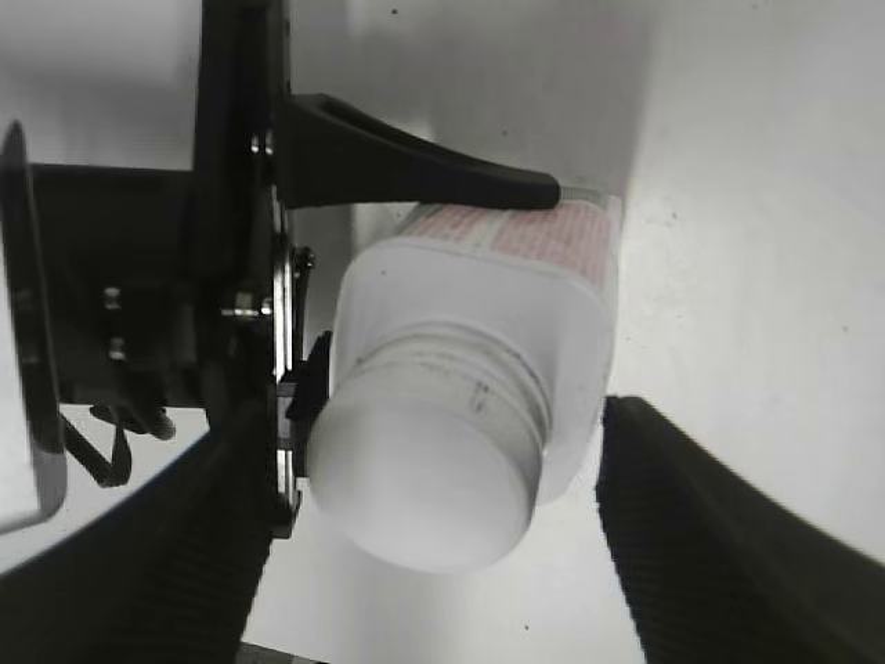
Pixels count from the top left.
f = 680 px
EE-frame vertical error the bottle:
up by 2.0 cm
